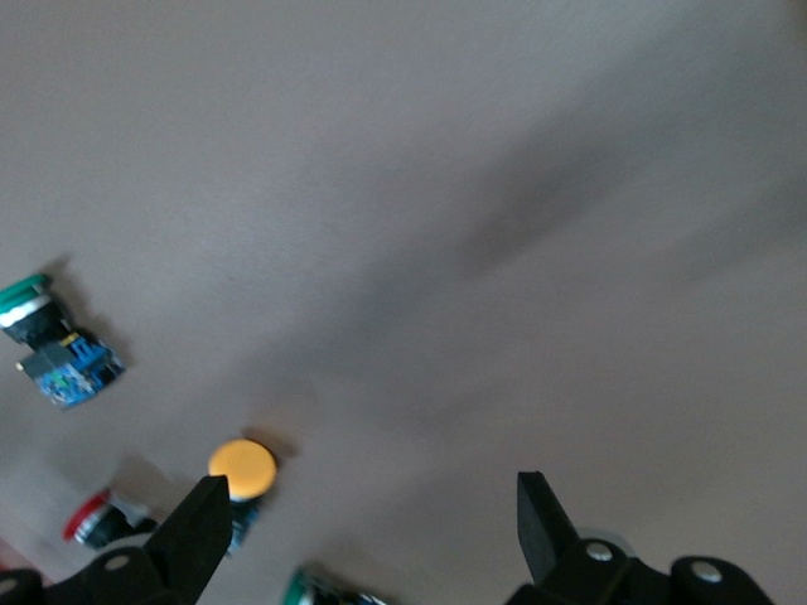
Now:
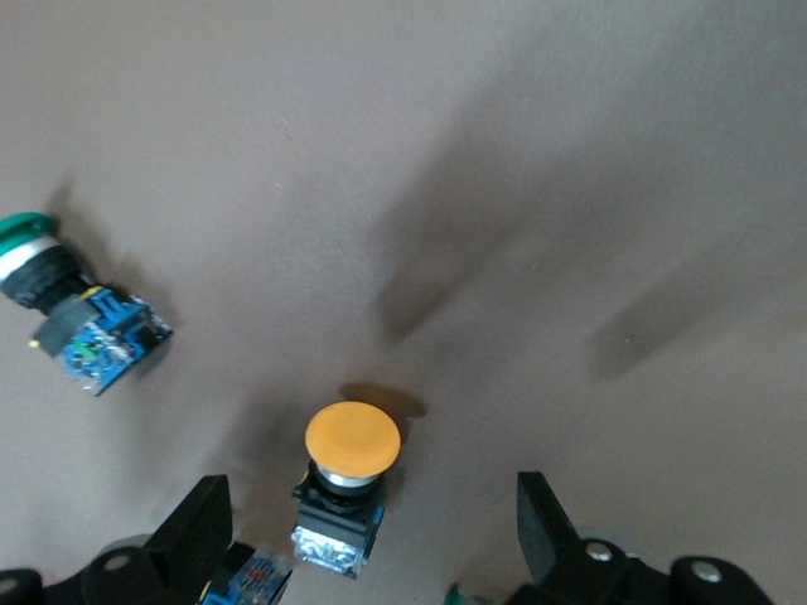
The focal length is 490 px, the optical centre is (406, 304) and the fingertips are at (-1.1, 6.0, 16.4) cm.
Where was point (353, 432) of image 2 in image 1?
[242, 465]
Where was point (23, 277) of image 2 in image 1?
[23, 326]
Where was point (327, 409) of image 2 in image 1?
[227, 445]
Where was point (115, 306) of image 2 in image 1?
[86, 350]
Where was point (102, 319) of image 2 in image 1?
[76, 361]
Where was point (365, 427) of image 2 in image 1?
[251, 462]
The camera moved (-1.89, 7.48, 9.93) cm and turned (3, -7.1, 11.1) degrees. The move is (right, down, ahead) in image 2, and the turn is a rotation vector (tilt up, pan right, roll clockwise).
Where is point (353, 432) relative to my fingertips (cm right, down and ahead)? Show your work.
In image 1: (242, 465)
Lens distortion: small
With the camera's turn undone = (242, 465) rotated by (-3, 7.1, -11.1) degrees = (340, 511)
Disparity in y = 511 - 432 = 79 px
Pixels from centre = 511 - 304 = 207 px
Depth = (focal length * move down - pixels from centre * move ahead) / disparity = (490 * 7.48 - 207 * 9.93) / 79 = (3665.2 - 2055.51) / 79 = 1609.69 / 79 = 20.4 cm
Right of the camera = (x - centre x) * depth / focal length = (353 - 406) * 20.4 / 490 = -2.2 cm
Down from the camera = (y - centre y) * depth / focal length = (432 - 304) * 20.4 / 490 = 5.3 cm
From the fingertips = (right, down, depth) - fingertips = (-2.2, 5.3, 20.4) - (-1.1, 6.0, 16.4) = (-1.1, -0.7, 4.0) cm
Between the fingers? no
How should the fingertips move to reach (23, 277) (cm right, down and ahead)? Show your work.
In image 1: (23, 326)
Lens distortion: small
With the camera's turn undone = (23, 326) rotated by (-3, 7.1, -11.1) degrees = (123, 411)
Disparity in y = 411 - 277 = 134 px
Pixels from centre = 411 - 304 = 107 px
Depth = (focal length * move down - pixels from centre * move ahead) / disparity = (490 * 7.48 - 107 * 9.93) / 134 = (3665.2 - 1062.51) / 134 = 2602.69 / 134 = 19.4 cm
Right of the camera ~ -15.4 cm
Down from the camera ~ -1.1 cm
From the fingertips = (right, down, depth) - fingertips = (-15.4, -1.1, 19.4) - (-1.1, 6.0, 16.4) = (-14.3, -7.1, 3.0) cm
Between the fingers? no
